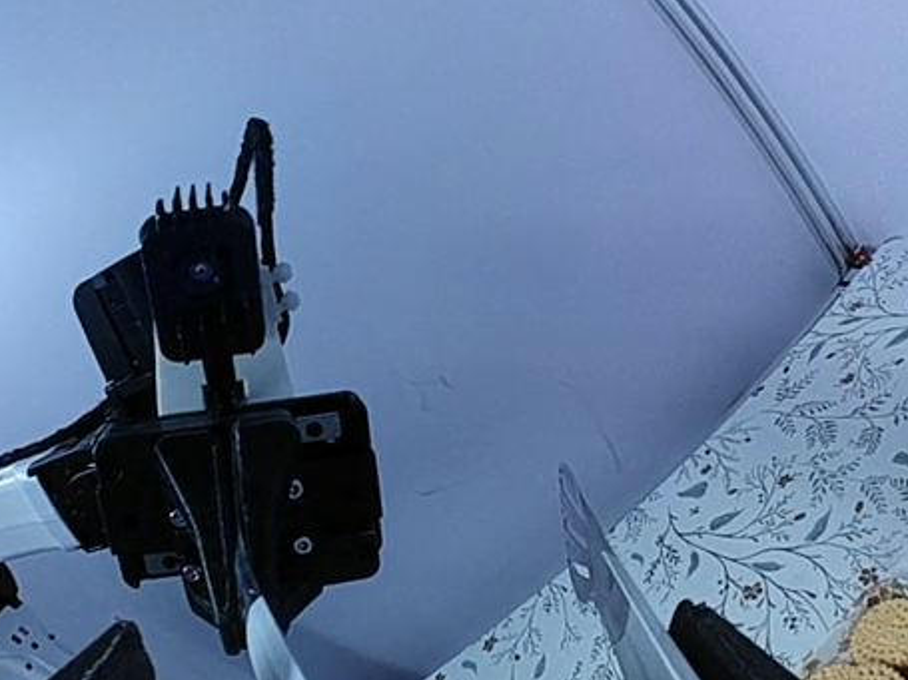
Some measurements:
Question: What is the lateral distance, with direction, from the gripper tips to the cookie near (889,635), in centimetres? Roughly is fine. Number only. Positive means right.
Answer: 27

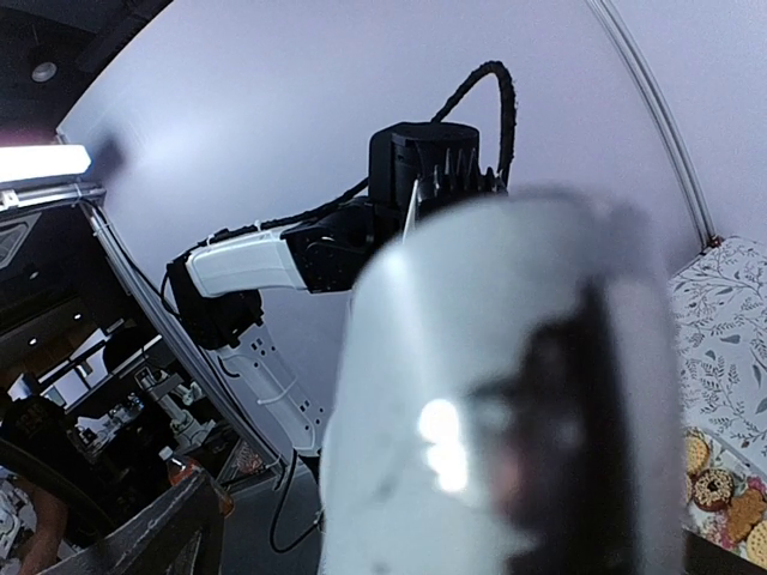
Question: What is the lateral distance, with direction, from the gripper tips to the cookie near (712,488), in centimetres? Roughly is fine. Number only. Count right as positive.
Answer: 31

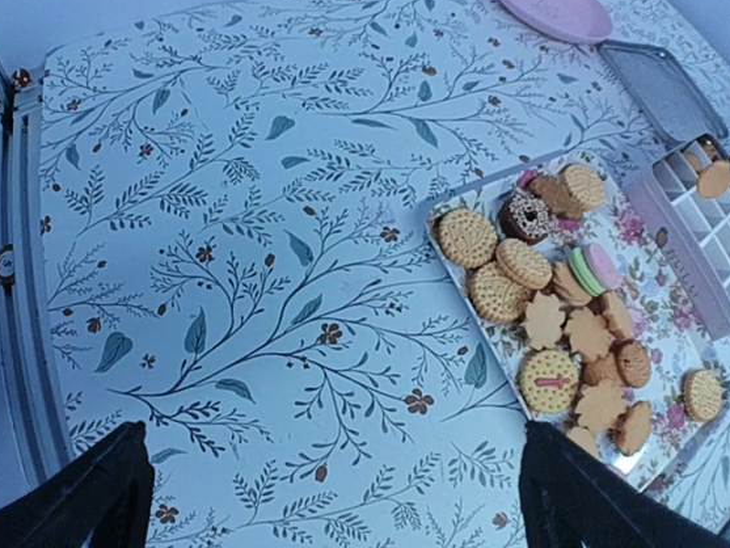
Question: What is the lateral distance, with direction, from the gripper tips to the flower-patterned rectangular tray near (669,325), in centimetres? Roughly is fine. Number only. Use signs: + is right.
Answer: 30

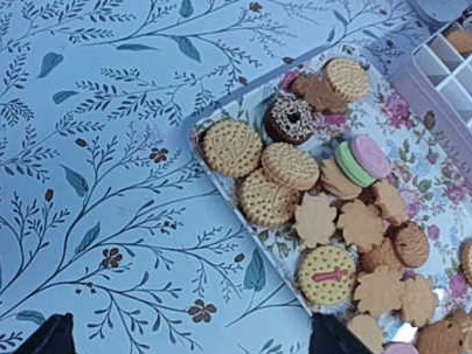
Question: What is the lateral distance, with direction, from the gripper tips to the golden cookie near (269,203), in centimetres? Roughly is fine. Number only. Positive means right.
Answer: 6

